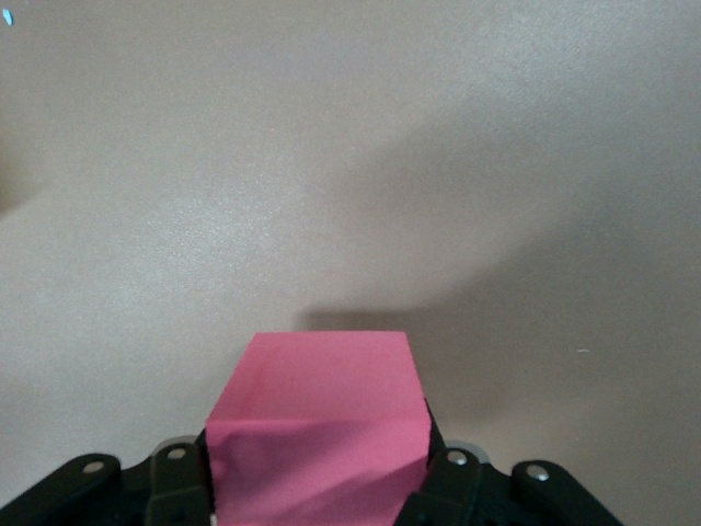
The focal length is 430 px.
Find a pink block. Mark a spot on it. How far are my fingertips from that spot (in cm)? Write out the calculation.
Where the fingertips would meet: at (327, 428), depth ≈ 16.4 cm
Pink block: at (320, 421), depth ≈ 11.1 cm
Ahead = object depth - fingertip depth = 11.1 - 16.4 = -5.3 cm
Right of the fingertips ≈ 0.2 cm
Down from the fingertips ≈ -2.2 cm
Distance = √(ahead² + right² + down²) = √((-5.3)² + 0.2² + (-2.2)²) = 5.7 cm
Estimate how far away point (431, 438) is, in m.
0.124
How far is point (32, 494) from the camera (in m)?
0.095
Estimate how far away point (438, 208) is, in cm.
19.0
